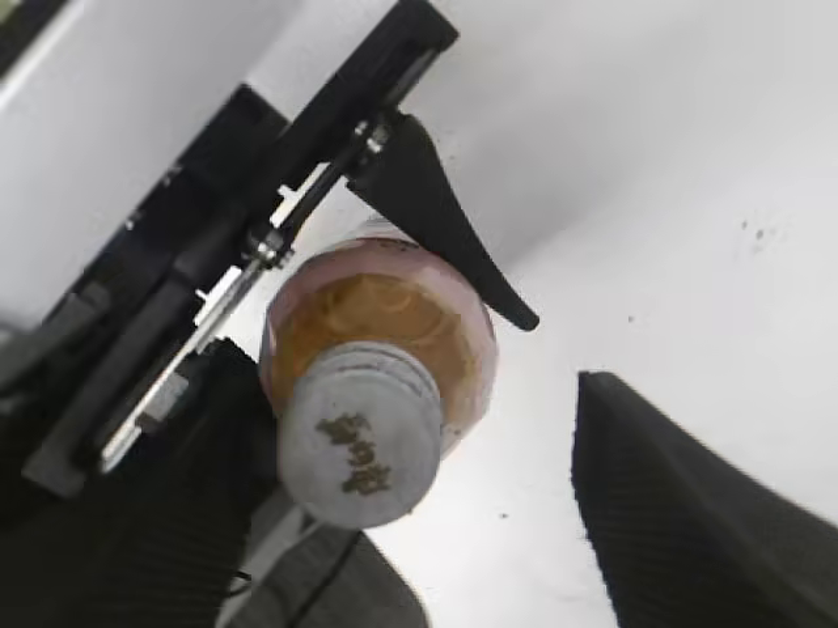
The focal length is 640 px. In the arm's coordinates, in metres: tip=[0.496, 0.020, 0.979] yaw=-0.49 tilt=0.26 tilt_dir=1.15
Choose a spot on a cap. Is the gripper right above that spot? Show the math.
Cap: at (360, 433)
Spot straight below the gripper: (416, 424)
Error right in the picture ≈ -0.009 m
Error up in the picture ≈ 0.002 m
Picture right, in the arm's axes = (cos(yaw), sin(yaw)) = (cos(-0.49), sin(-0.49)) = (0.882, -0.471)
Picture up, in the arm's axes = (-sin(yaw), cos(yaw)) = (0.471, 0.882)
Move = error right · picture right + error up · picture up = -0.009 · (0.882, -0.471) + 0.002 · (0.471, 0.882) = (-0.007, 0.006) m
New position = tip + move = (0.496, 0.020) + (-0.007, 0.006) = (0.489, 0.026) m
Distance to move = √((-0.007)² + 0.006²) = 0.009 m
Lined up (within 0.02 m)? 0.009 < 0.02, so yes
